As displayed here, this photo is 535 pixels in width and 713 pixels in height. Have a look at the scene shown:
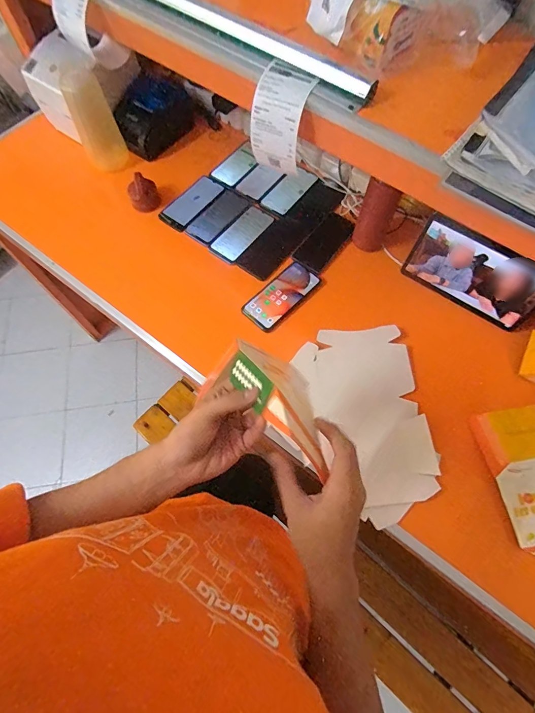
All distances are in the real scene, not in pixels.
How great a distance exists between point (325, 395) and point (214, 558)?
0.400 metres

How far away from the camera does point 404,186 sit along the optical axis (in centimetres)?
54.2

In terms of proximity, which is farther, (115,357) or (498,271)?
(115,357)

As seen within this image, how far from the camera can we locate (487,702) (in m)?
0.878

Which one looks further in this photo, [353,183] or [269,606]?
[353,183]

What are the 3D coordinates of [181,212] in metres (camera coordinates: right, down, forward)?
(-0.192, -0.325, 0.836)

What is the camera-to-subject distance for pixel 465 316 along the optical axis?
76.0 centimetres

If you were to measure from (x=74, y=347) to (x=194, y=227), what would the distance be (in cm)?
102.1

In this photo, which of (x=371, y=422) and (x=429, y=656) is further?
(x=429, y=656)

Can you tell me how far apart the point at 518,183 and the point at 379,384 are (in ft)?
1.217

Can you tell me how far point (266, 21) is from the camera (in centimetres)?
78.0

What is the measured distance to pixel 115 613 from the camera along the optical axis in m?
0.235

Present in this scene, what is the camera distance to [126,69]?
0.843m

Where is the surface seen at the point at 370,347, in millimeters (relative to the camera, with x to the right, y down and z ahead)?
(196, -17, 704)

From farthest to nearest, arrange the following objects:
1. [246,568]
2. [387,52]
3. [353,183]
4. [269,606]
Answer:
[353,183] → [387,52] → [246,568] → [269,606]

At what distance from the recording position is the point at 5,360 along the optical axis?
1488mm

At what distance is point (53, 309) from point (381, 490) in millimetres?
1499

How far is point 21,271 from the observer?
65.50 inches

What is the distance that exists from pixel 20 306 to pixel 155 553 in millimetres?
1613

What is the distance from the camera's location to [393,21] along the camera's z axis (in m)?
0.469

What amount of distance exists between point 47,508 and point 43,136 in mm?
1010

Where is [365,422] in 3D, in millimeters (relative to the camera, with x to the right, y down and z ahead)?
(179, 120, 680)

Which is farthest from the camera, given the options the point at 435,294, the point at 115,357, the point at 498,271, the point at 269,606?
the point at 115,357
